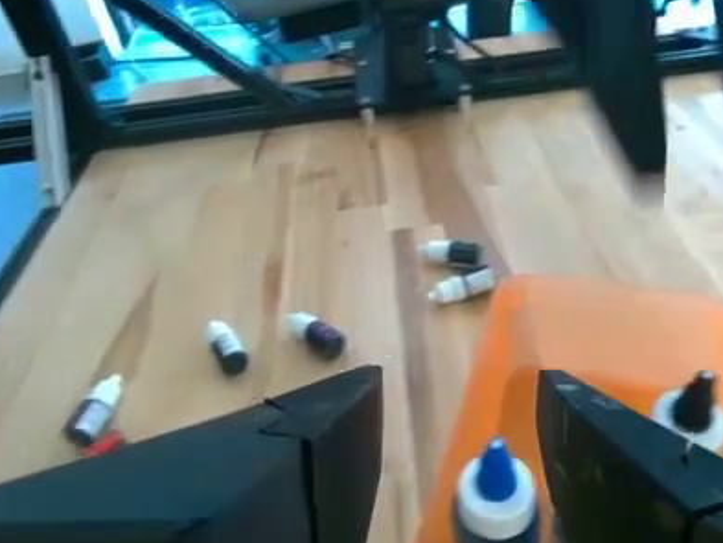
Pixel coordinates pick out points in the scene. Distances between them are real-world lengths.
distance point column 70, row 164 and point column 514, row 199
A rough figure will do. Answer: 45cm
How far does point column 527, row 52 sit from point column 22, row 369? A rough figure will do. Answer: 60cm
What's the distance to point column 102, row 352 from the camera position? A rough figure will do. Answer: 43cm
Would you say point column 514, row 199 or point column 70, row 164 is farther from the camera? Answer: Point column 70, row 164
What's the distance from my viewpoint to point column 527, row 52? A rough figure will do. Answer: 69cm
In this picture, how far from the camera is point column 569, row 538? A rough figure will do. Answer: 9cm
